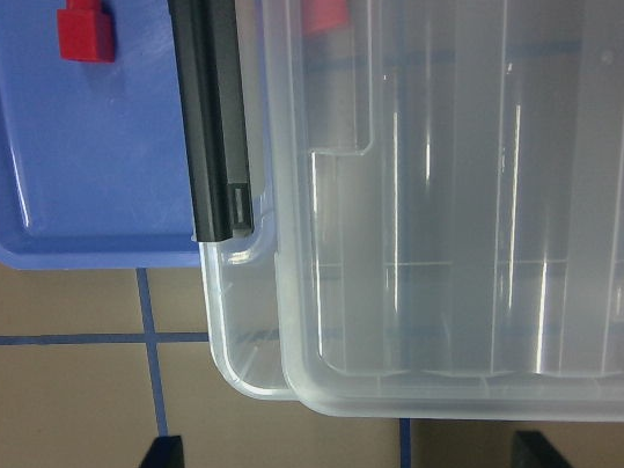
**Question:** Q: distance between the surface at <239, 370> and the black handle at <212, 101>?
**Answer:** 14.7 cm

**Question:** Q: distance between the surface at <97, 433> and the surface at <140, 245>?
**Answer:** 20.7 cm

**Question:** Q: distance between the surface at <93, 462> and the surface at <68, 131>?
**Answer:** 32.3 cm

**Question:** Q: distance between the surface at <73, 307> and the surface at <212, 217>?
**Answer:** 28.4 cm

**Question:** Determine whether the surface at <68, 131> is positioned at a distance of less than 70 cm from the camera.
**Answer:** yes

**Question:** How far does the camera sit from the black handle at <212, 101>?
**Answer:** 26.5 cm

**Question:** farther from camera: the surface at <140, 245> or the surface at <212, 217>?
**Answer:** the surface at <140, 245>

